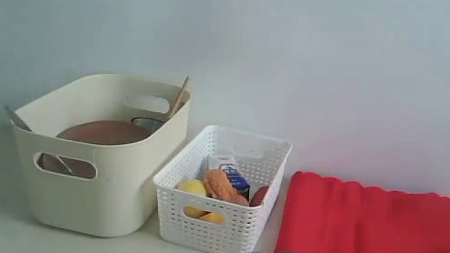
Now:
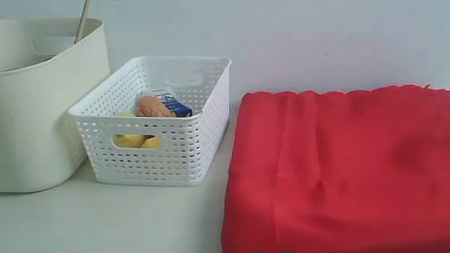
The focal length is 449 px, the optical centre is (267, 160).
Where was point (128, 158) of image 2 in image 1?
[192, 226]
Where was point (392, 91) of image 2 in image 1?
[431, 200]
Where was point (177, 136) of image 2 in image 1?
[237, 219]
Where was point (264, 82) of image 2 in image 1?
[315, 165]
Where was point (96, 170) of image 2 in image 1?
[162, 228]
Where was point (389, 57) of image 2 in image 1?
[433, 168]
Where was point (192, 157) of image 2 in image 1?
[245, 237]
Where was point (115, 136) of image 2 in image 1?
[186, 207]
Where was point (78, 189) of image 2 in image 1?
[145, 242]
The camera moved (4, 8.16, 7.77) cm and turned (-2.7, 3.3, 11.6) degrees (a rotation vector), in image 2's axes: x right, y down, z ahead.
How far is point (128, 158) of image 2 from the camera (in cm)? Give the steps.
Same point in image 1: (192, 226)
Lens distortion: small
Corrected for the turn = (192, 226) rotated by (2.7, -3.3, -11.6) degrees = (179, 222)
Parallax in y = 222 − 158 = 64 px
Pixels from centre = 222 − 160 = 62 px
Depth = (focal length × move down − pixels from centre × move ahead) ÷ parallax = (449 × 8.16 − 62 × 7.77) ÷ 64 = (3663.84 − 481.74) ÷ 64 = 3182.1 ÷ 64 = 49.7 cm
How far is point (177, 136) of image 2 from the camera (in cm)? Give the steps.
Same point in image 1: (237, 219)
Lens distortion: small
Corrected for the turn = (237, 219) rotated by (2.7, -3.3, -11.6) degrees = (222, 205)
Parallax in y = 205 − 136 = 69 px
Pixels from centre = 205 − 160 = 45 px
Depth = (focal length × move down − pixels from centre × move ahead) ÷ parallax = (449 × 8.16 − 45 × 7.77) ÷ 69 = (3663.84 − 349.65) ÷ 69 = 3314.19 ÷ 69 = 48.0 cm
